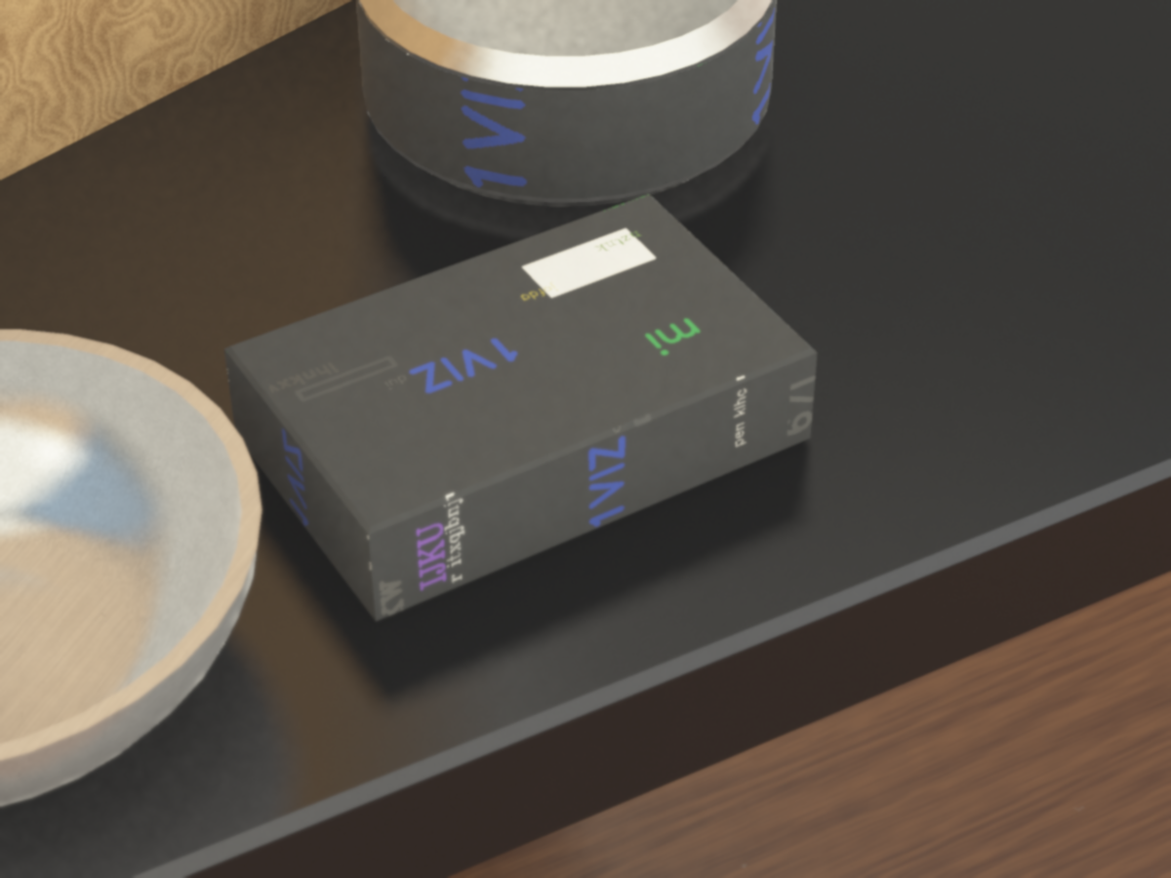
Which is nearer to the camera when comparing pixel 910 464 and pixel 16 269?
pixel 910 464

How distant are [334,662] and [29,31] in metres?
0.160

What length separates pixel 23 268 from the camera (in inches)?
18.52

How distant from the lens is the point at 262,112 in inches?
20.07

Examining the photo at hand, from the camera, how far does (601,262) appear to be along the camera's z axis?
1.434 feet

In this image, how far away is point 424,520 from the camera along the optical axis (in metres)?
0.391

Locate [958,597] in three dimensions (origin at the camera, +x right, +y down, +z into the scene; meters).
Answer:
(0.064, 0.027, 0.420)

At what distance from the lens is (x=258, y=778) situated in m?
0.375

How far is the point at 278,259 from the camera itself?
472mm

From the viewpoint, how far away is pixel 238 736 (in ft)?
1.253

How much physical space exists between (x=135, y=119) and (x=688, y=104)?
11.9 cm

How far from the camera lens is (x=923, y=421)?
0.437m

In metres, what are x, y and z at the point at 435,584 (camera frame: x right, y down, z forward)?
(-0.025, 0.024, 0.402)

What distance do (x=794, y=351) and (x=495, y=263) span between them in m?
0.057

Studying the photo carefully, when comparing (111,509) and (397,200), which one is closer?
(111,509)

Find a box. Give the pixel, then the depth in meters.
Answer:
(517, 400), 0.409 meters

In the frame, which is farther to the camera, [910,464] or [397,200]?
[397,200]

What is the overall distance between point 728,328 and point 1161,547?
9.0 centimetres
